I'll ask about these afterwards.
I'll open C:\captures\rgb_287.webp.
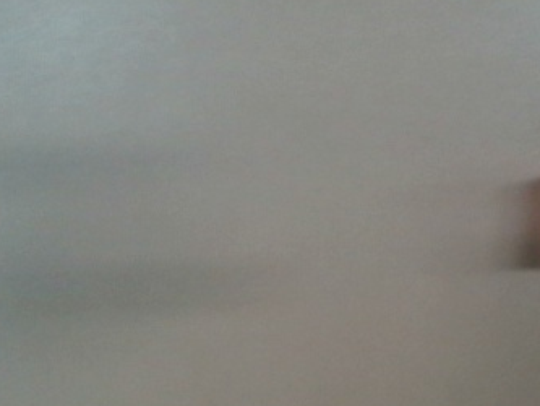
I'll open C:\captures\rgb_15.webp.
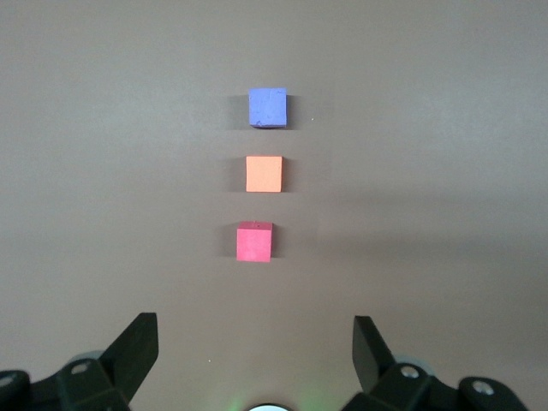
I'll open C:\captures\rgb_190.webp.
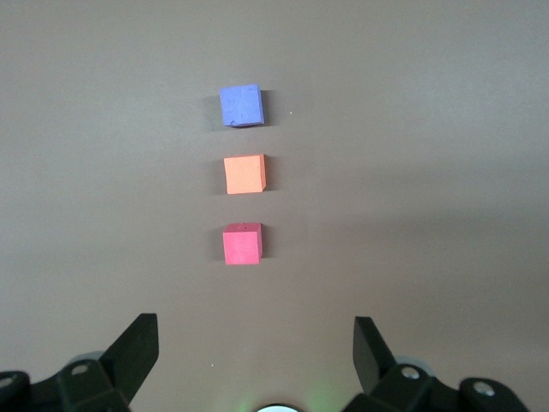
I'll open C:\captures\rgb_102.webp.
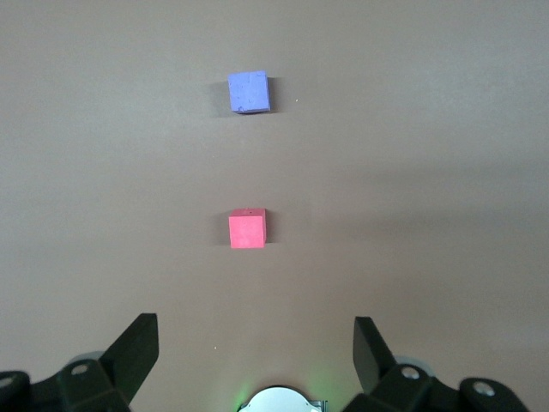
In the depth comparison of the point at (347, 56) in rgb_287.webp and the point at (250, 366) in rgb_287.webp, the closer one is the point at (347, 56) in rgb_287.webp.
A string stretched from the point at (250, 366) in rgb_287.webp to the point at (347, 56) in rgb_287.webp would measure 24.0 cm.
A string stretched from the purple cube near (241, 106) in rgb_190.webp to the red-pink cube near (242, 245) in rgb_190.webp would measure 23.2 cm.
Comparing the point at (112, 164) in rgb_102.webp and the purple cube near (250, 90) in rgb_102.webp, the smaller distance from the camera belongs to the purple cube near (250, 90) in rgb_102.webp.
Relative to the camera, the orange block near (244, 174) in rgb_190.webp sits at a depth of 55.1 cm.
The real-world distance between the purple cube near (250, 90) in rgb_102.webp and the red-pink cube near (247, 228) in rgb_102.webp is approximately 23.2 cm.
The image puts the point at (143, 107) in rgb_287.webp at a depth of 45.2 cm.
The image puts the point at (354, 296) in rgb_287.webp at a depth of 45.2 cm.
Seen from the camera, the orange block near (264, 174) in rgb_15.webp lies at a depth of 56.6 cm.
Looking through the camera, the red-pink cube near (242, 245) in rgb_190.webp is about 58.0 cm away.
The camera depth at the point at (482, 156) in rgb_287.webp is 41.3 cm.
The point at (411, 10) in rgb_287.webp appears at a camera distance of 40.2 cm.
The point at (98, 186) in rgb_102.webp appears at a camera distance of 64.5 cm.
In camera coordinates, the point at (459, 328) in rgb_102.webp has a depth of 68.3 cm.
